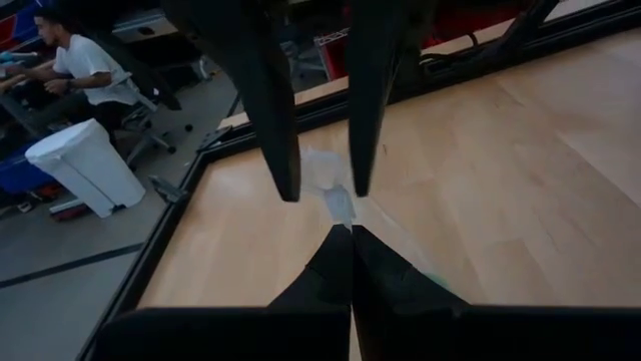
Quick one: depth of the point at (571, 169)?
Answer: approximately 29.4 cm
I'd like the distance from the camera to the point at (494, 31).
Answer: approximately 55.3 cm
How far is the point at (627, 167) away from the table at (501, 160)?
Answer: approximately 9.7 cm
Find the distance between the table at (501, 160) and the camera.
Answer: approximately 33.4 cm
